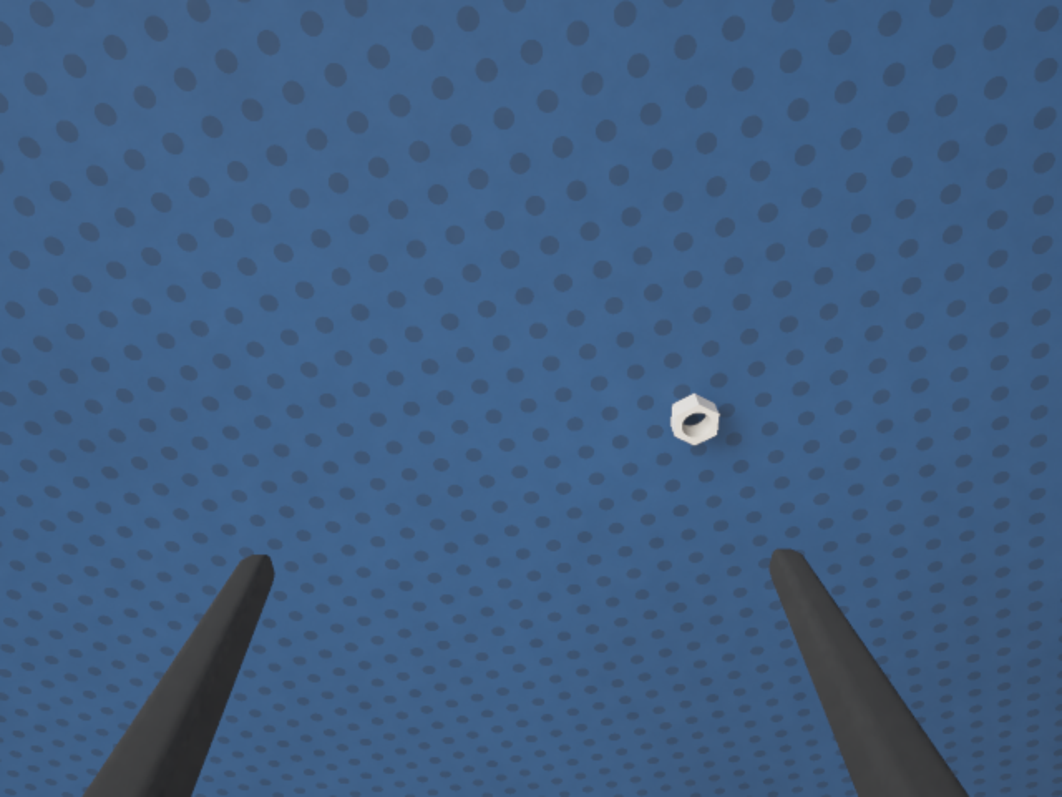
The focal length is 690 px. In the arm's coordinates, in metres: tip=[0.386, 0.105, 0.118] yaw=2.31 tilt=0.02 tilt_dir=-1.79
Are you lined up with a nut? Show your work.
Nut: at (699, 429)
Where the gripper would land: (524, 391)
Gap right in the picture ~ 0.041 m
Gap up in the picture ~ -0.009 m
Picture right, in the arm's axes = (cos(yaw), sin(yaw)) = (cos(2.31), sin(2.31)) = (-0.674, 0.739)
Picture up, in the arm's axes = (-sin(yaw), cos(yaw)) = (-0.739, -0.674)
Move = gap right * picture right + gap up * picture up = 0.041 * (-0.674, 0.739) + (-0.009) * (-0.739, -0.674) = (-0.021, 0.036) m
New position = tip + move = (0.386, 0.105) + (-0.021, 0.036) = (0.365, 0.141) m
Length of the move = sqrt((-0.021)**2 + 0.036**2) = 0.042 m
Lined up (within 0.02 m)? 0.042 >= 0.02, so no
